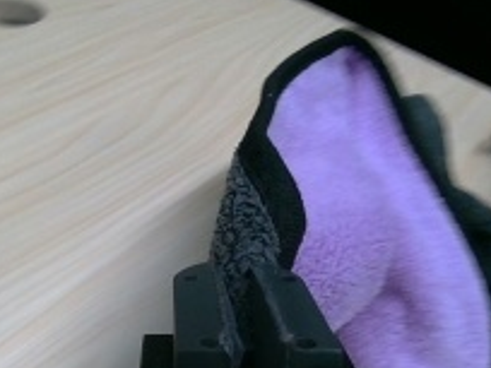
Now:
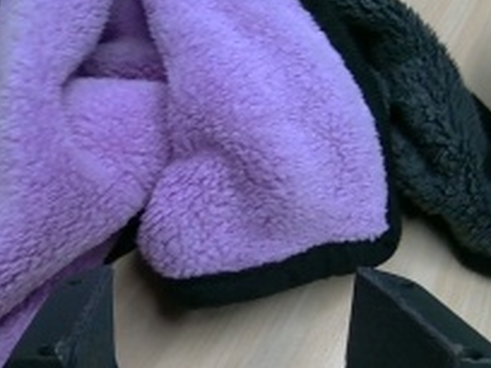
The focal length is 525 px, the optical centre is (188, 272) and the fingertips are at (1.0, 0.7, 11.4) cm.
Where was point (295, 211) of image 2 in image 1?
[439, 350]
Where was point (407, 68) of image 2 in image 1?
out of view
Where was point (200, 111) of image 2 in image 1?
[399, 270]
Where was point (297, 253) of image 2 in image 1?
out of view
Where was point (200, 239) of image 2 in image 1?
[378, 352]
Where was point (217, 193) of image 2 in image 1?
[393, 325]
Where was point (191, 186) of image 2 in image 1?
[377, 316]
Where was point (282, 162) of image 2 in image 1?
[441, 316]
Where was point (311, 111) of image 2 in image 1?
[460, 289]
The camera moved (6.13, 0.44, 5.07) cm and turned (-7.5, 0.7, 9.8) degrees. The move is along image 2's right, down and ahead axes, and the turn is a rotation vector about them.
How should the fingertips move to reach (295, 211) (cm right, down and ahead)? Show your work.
Match in image 1: (439, 350)
Lens distortion: small
Corrected for the turn = (439, 350) rotated by (7.5, -0.7, -9.8) degrees = (434, 238)
Disparity in x = 434 - 295 = 139 px
Pixels from centre = 434 - 188 = 246 px
Depth = (focal length * move right - pixels from centre * move ahead) / disparity = (525 * 6.13 - 246 * 5.07) / 139 = (3218.25 - 1247.22) / 139 = 1971.03 / 139 = 14.2 cm
Right of the camera = (x - centre x) * depth / focal length = (295 - 188) * 14.2 / 525 = 2.9 cm
Down from the camera = (y - centre y) * depth / focal length = (211 - 272) * 14.2 / 525 = -1.6 cm
From the fingertips = (right, down, depth) - fingertips = (2.9, -1.6, 14.2) - (1.0, 0.7, 11.4) = (1.9, -2.3, 2.8) cm
Between the fingers? no
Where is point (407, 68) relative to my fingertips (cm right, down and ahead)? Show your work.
Match in image 1: out of view, so can't triangulate
Depth ≈ 16.2 cm
Right of the camera ≈ 6.9 cm
Down from the camera ≈ -6.4 cm
From the fingertips = (right, down, depth) - fingertips = (6.9, -6.4, 16.2) - (1.0, 0.7, 11.4) = (5.9, -7.1, 4.8) cm
Between the fingers? no
